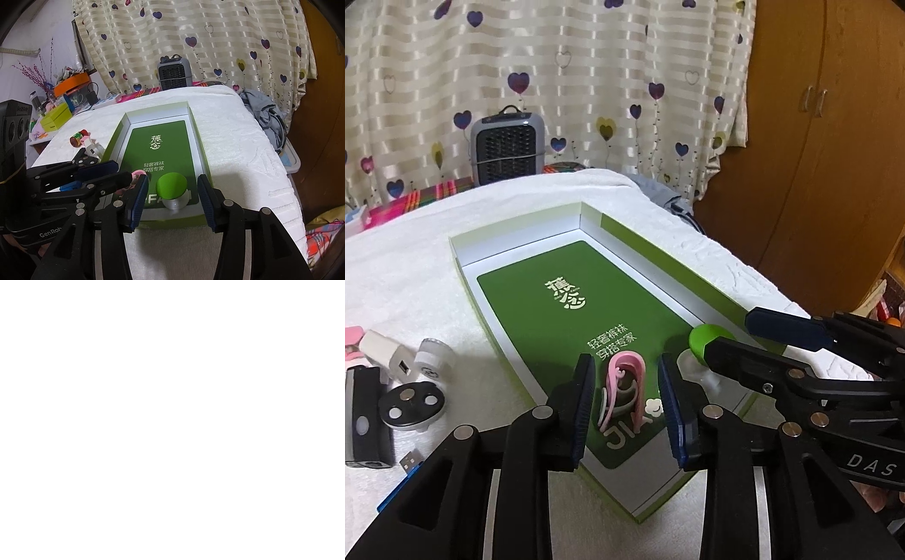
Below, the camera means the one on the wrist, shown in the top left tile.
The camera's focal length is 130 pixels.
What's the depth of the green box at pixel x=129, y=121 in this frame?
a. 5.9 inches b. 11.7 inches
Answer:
b.
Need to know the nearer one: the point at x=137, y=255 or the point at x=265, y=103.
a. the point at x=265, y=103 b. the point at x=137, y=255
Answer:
b.
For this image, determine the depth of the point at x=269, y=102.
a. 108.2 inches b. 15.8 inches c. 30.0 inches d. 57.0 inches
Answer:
b.
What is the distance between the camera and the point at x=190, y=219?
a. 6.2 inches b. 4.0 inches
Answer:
b.
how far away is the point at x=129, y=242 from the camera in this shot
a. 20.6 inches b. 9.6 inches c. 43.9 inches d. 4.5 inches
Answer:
d.
